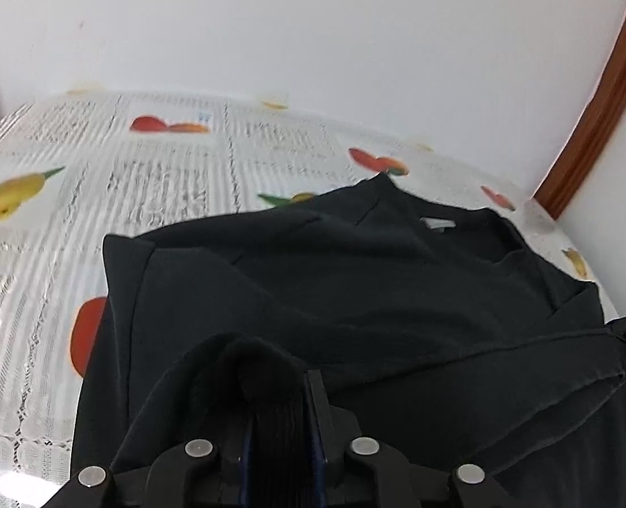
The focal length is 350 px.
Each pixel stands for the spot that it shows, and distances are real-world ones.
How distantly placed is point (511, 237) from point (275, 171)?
245 mm

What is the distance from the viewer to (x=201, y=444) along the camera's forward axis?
0.219 feet

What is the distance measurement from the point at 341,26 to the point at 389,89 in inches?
4.19

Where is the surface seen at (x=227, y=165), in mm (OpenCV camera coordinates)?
(-70, -75, 278)

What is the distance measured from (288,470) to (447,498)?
0.160 ft

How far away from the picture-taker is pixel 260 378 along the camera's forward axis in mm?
98

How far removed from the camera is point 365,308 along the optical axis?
0.188m

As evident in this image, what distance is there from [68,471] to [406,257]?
0.235 metres

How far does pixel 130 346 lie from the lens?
12.6 centimetres

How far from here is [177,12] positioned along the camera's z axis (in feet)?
0.949

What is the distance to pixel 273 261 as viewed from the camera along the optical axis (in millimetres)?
191

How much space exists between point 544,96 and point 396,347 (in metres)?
0.551

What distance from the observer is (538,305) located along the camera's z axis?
11.29 inches

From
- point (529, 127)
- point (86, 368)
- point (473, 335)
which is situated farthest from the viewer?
point (529, 127)

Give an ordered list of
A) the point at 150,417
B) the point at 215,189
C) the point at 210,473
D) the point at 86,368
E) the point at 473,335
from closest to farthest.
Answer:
1. the point at 210,473
2. the point at 150,417
3. the point at 86,368
4. the point at 473,335
5. the point at 215,189

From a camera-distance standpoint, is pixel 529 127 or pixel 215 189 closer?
pixel 215 189

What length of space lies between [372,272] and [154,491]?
0.590 feet

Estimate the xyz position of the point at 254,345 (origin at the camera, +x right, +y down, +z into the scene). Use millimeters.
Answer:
(-17, 27, 100)

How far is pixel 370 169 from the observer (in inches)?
14.48

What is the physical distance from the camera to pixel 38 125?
24.0 centimetres

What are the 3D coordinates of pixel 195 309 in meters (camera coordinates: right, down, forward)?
(-0.052, 0.024, 0.146)

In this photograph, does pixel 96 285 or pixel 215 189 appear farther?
pixel 215 189

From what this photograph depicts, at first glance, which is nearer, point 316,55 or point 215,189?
point 215,189
